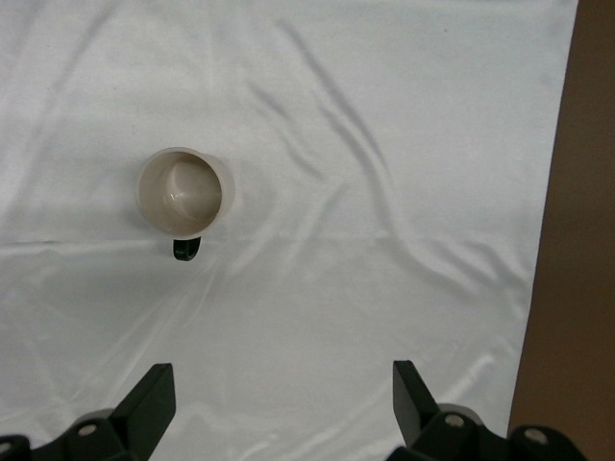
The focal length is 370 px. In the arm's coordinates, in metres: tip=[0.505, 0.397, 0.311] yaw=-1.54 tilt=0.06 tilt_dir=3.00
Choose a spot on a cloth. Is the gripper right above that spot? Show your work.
Cloth: pixel (381, 130)
Going straight down, the gripper lands at: (301, 236)
Gap right in the image ~ 0.099 m
Gap up in the image ~ 0.132 m
Image right, in the arm's axes = (cos(yaw), sin(yaw)) = (cos(-1.54), sin(-1.54)) = (0.031, -1.000)
Image up, in the arm's axes = (-sin(yaw), cos(yaw)) = (1.000, 0.031)
Move = gap right * image right + gap up * image up = 0.099 * (0.031, -1.000) + 0.132 * (1.000, 0.031) = (0.135, -0.095) m
New position = tip + move = (0.505, 0.397) + (0.135, -0.095) = (0.640, 0.302) m
Distance to move = sqrt(0.135**2 + (-0.095)**2) = 0.165 m
Lined up (within 0.02 m)? 0.165 >= 0.02, so no
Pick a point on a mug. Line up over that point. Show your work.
Mug: pixel (184, 184)
Going straight down, the gripper lands at: (301, 236)
Gap right in the image ~ -0.143 m
Gap up in the image ~ 0.067 m
Image right, in the arm's axes = (cos(yaw), sin(yaw)) = (cos(-1.54), sin(-1.54)) = (0.031, -1.000)
Image up, in the arm's axes = (-sin(yaw), cos(yaw)) = (1.000, 0.031)
Move = gap right * image right + gap up * image up = -0.143 * (0.031, -1.000) + 0.067 * (1.000, 0.031) = (0.063, 0.145) m
New position = tip + move = (0.505, 0.397) + (0.063, 0.145) = (0.568, 0.542) m
Distance to move = sqrt(0.063**2 + 0.145**2) = 0.158 m
Lined up before the move (within 0.02 m)? 0.158 >= 0.02, so no
